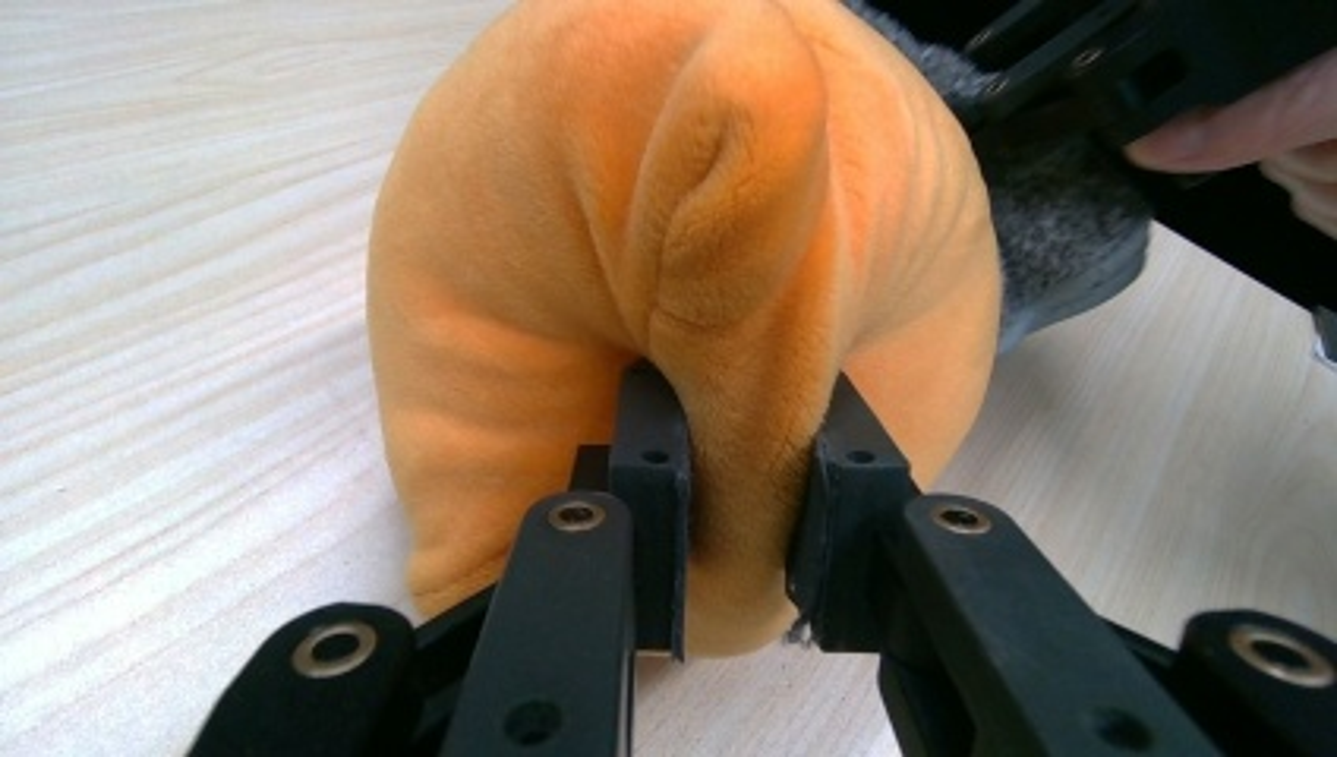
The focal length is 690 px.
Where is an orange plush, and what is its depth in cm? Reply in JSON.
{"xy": [685, 190], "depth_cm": 7.3}
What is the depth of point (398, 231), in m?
0.095
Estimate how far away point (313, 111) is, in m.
0.241
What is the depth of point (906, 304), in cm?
9.5
